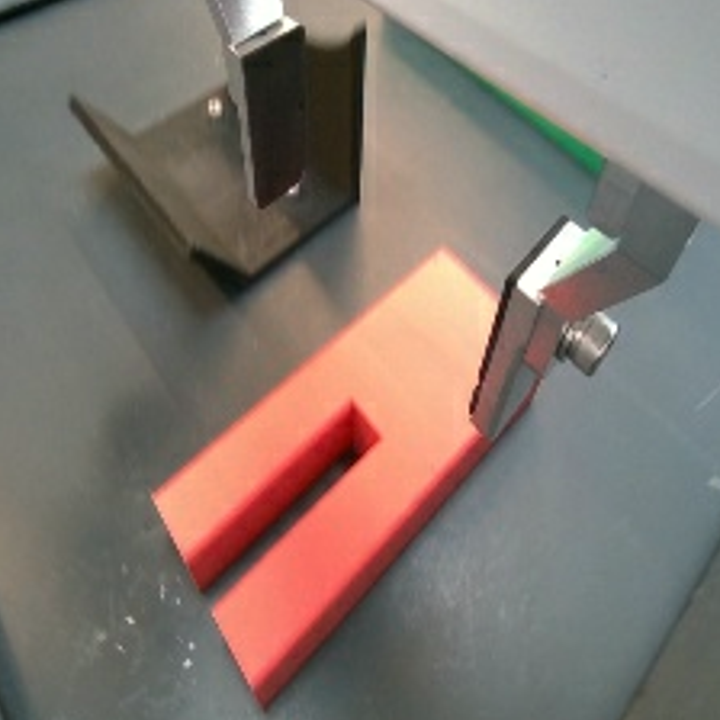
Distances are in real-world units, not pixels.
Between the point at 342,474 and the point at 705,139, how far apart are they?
0.544 feet

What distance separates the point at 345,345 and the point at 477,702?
110mm

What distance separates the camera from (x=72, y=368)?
227 millimetres

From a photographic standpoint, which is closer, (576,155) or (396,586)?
(396,586)

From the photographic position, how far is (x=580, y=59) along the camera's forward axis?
64 mm

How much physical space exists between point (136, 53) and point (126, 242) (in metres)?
0.15

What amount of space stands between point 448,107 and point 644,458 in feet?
0.69

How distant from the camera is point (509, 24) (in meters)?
0.07

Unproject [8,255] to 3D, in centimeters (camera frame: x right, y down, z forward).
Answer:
(-18.7, -4.2, 26.0)

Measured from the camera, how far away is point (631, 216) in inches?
3.65

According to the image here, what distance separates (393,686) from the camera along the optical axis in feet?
0.56

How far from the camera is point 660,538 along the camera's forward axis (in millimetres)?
201

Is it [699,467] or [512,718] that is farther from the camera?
[699,467]

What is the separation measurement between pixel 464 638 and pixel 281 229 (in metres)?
0.17

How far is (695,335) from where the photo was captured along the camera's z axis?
253 millimetres

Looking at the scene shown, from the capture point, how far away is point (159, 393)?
223 mm

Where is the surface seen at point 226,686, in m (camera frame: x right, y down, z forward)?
(-0.046, 0.084, 0.168)

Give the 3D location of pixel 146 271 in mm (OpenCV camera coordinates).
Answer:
(-111, -34, 258)

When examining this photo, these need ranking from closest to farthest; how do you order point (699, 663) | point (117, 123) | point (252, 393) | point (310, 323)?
point (699, 663) → point (252, 393) → point (310, 323) → point (117, 123)

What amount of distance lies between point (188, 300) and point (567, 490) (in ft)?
0.61

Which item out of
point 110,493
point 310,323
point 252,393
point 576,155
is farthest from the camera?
point 576,155

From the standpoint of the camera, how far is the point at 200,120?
31.0 centimetres
